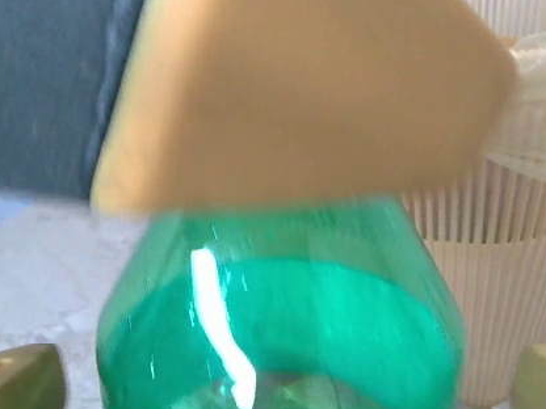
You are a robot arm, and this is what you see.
**Question:** How far do the fingertips need to slide left or right to match up with the bin near (x=525, y=252)? (in millimeters) A rough figure will do. Reply in plain English.
**Answer:** The left/right gap between the gripper fingers and the bin near (x=525, y=252) measures 121 millimeters to the right.

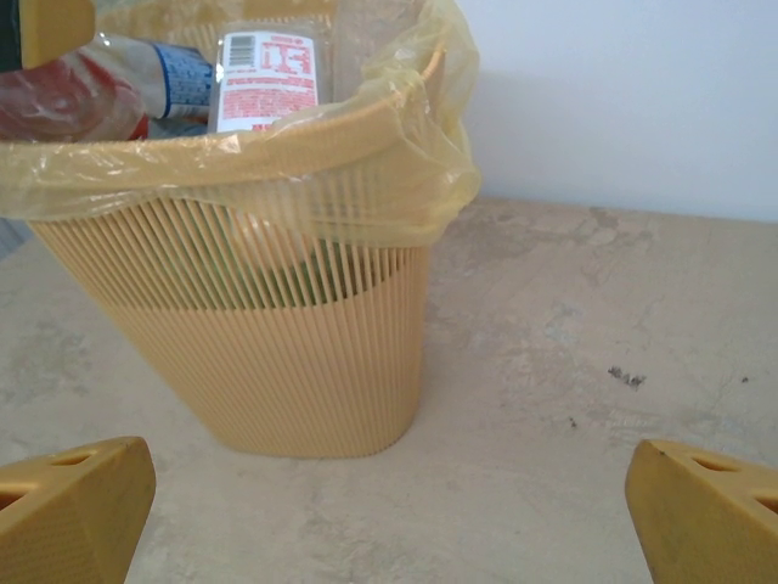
**Question:** How far do the fingertips need to slide left or right to match up with the bin near (x=291, y=365)? (in millimeters) A rough figure will do. Reply in plain English.
**Answer:** The left/right gap between the gripper fingers and the bin near (x=291, y=365) measures 63 millimeters to the left.

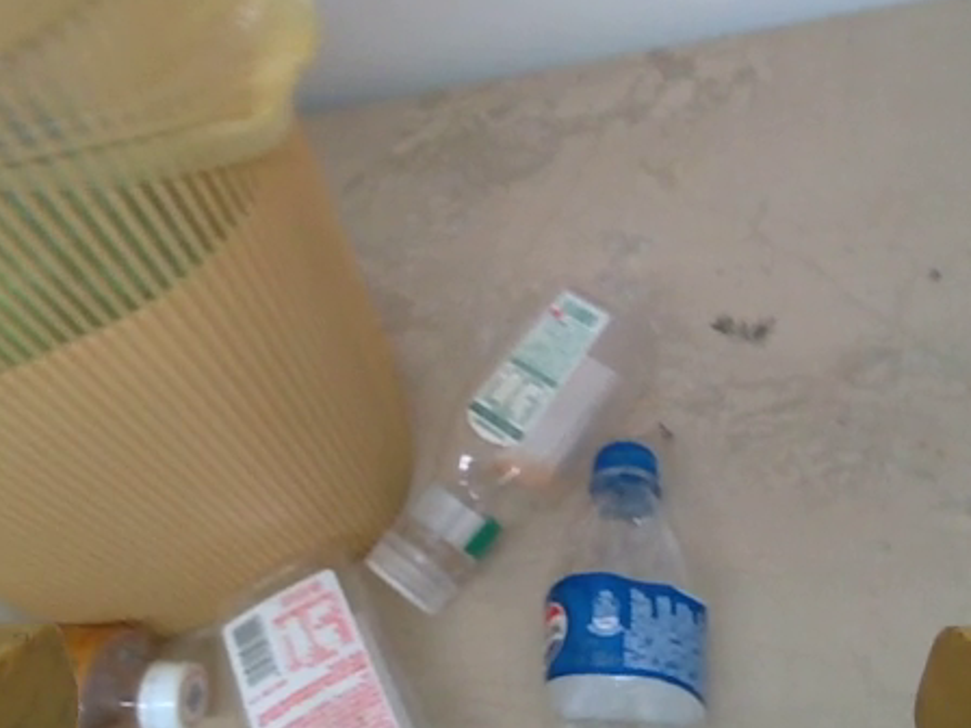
**Question:** How far do the fingertips need to slide left or right to match up with the green-labelled bottle near (x=527, y=412)? (in millimeters) A rough figure will do. Reply in plain English.
**Answer:** The left/right gap between the gripper fingers and the green-labelled bottle near (x=527, y=412) measures 13 millimeters to the right.

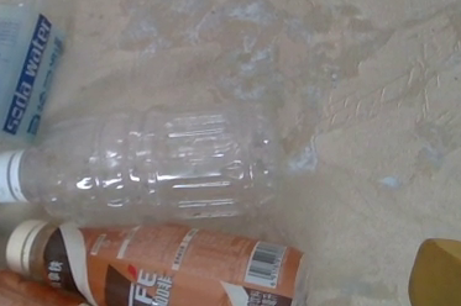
**Question:** How far do the fingertips need to slide left or right to match up with the white-capped bottle near (x=142, y=163)? (in millimeters) A rough figure will do. Reply in plain English.
**Answer:** The left/right gap between the gripper fingers and the white-capped bottle near (x=142, y=163) measures 13 millimeters to the left.

